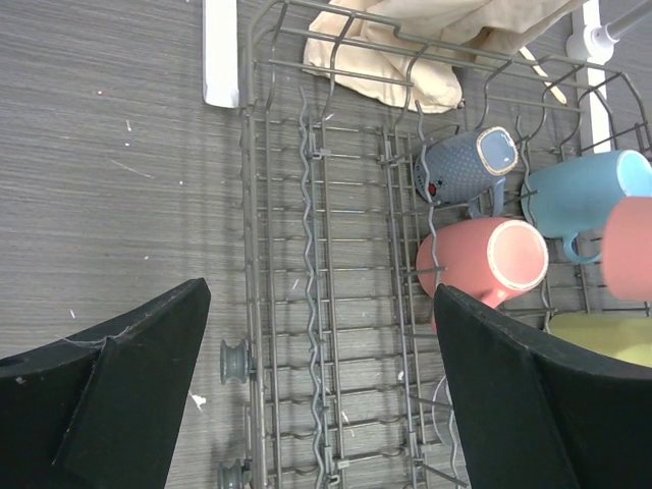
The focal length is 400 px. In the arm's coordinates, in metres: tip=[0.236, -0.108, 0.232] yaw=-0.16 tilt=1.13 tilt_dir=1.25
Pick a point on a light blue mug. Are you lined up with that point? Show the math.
Light blue mug: pixel (578, 191)
Going straight down, the gripper lands at: (242, 317)
Error right in the image ≈ 0.321 m
Error up in the image ≈ 0.130 m
Image right, in the arm's axes = (cos(yaw), sin(yaw)) = (cos(-0.16), sin(-0.16)) = (0.987, -0.159)
Image up, in the arm's axes = (-sin(yaw), cos(yaw)) = (0.159, 0.987)
Move = error right * image right + error up * image up = 0.321 * (0.987, -0.159) + 0.130 * (0.159, 0.987) = (0.337, 0.077) m
New position = tip + move = (0.236, -0.108) + (0.337, 0.077) = (0.573, -0.031) m
Length of the move = sqrt(0.337^2 + 0.077^2) = 0.346 m
Lined up (within 0.02 m)? 0.346 >= 0.02, so no
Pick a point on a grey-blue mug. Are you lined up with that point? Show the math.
Grey-blue mug: pixel (470, 163)
Going straight down, the gripper lands at: (242, 317)
Error right in the image ≈ 0.183 m
Error up in the image ≈ 0.136 m
Image right, in the arm's axes = (cos(yaw), sin(yaw)) = (cos(-0.16), sin(-0.16)) = (0.987, -0.159)
Image up, in the arm's axes = (-sin(yaw), cos(yaw)) = (0.159, 0.987)
Move = error right * image right + error up * image up = 0.183 * (0.987, -0.159) + 0.136 * (0.159, 0.987) = (0.202, 0.105) m
New position = tip + move = (0.236, -0.108) + (0.202, 0.105) = (0.438, -0.003) m
Length of the move = sqrt(0.202^2 + 0.105^2) = 0.228 m
Lined up (within 0.02 m)? 0.228 >= 0.02, so no
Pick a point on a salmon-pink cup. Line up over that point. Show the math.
Salmon-pink cup: pixel (628, 229)
Going straight down, the gripper lands at: (242, 317)
Error right in the image ≈ 0.264 m
Error up in the image ≈ 0.063 m
Image right, in the arm's axes = (cos(yaw), sin(yaw)) = (cos(-0.16), sin(-0.16)) = (0.987, -0.159)
Image up, in the arm's axes = (-sin(yaw), cos(yaw)) = (0.159, 0.987)
Move = error right * image right + error up * image up = 0.264 * (0.987, -0.159) + 0.063 * (0.159, 0.987) = (0.271, 0.020) m
New position = tip + move = (0.236, -0.108) + (0.271, 0.020) = (0.507, -0.088) m
Length of the move = sqrt(0.271^2 + 0.020^2) = 0.272 m
Lined up to begin with (within 0.02 m)? 0.272 >= 0.02, so no
